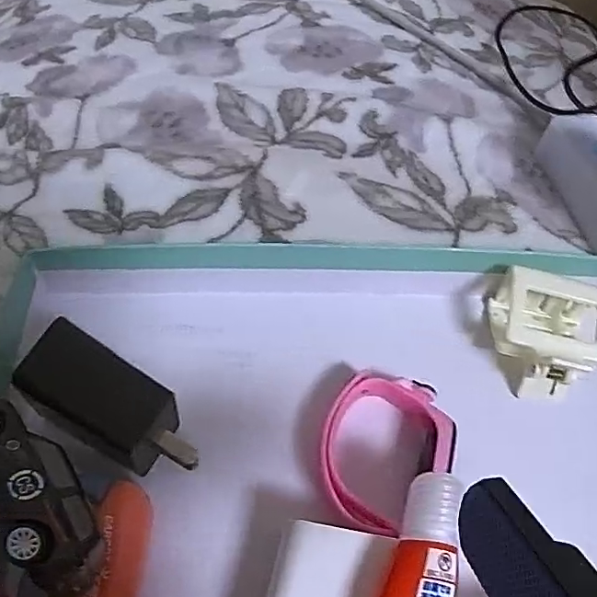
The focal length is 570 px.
If the image were mistakenly rotated a full 360 degrees, which side of centre would the black adapter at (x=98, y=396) land on, left or right? Answer: left
To back away from the black adapter, should the gripper move toward the left or right side of the image? Answer: right
If I push the black toy car from its left side, will it move toward the centre or away from the centre of the photo? Answer: toward the centre
